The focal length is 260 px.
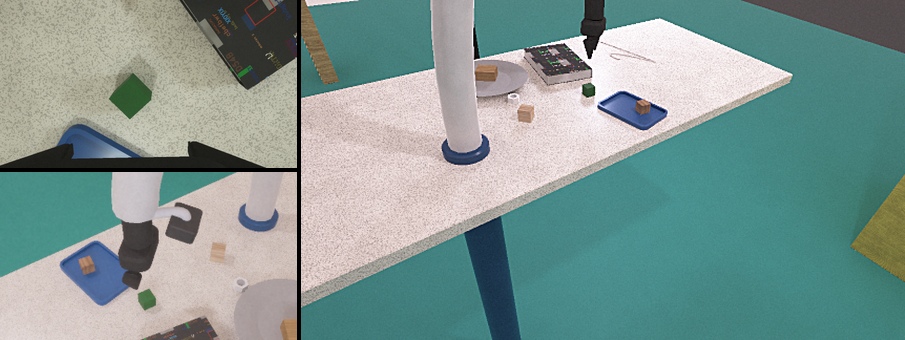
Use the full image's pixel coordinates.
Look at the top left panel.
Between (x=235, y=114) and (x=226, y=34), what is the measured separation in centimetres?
8.2

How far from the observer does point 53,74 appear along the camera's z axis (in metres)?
0.243

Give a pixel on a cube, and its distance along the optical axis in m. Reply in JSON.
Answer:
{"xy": [131, 96], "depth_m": 0.217}

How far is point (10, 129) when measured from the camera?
0.850ft

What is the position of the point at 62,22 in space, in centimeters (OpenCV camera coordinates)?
(-7.6, -5.4, 23.1)

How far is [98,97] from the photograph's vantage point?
0.807 feet

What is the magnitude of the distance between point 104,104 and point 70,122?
0.040m

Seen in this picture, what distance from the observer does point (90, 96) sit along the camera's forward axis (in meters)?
0.246

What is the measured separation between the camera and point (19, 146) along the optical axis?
0.862 ft

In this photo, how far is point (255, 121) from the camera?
0.798ft

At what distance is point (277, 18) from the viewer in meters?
0.196

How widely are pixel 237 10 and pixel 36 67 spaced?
0.597 ft

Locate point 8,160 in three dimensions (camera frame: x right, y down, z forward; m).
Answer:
(-0.144, 0.078, 0.267)

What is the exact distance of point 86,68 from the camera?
0.240m
